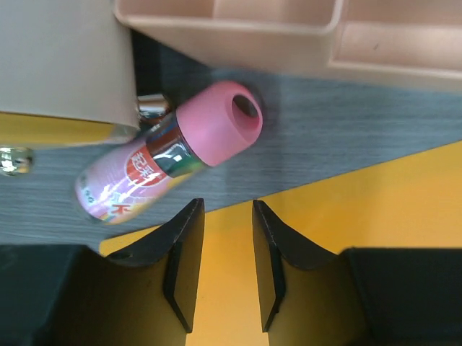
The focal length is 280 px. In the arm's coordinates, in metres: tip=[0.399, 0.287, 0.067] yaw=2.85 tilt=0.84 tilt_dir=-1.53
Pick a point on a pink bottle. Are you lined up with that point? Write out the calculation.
Pink bottle: pixel (170, 154)
Going straight down, the gripper lands at: (252, 192)
Offset right in the picture ≈ -0.037 m
Offset up in the picture ≈ 0.026 m
Picture right, in the arm's axes = (cos(yaw), sin(yaw)) = (cos(2.85), sin(2.85)) = (-0.958, 0.287)
Picture up, in the arm's axes = (-sin(yaw), cos(yaw)) = (-0.287, -0.958)
Move = offset right × picture right + offset up × picture up = -0.037 × (-0.958, 0.287) + 0.026 × (-0.287, -0.958) = (0.028, -0.036) m
New position = tip + move = (0.399, 0.287) + (0.028, -0.036) = (0.427, 0.251) m
Distance to move = √(0.028² + (-0.036)²) = 0.046 m
Lined up (within 0.02 m)? 0.046 ≥ 0.02, so no
